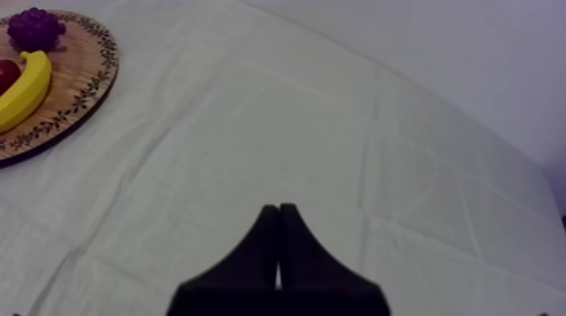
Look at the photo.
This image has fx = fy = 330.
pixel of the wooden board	(79, 80)
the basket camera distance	not in this picture
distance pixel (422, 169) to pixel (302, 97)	0.20 m
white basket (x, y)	white basket not found
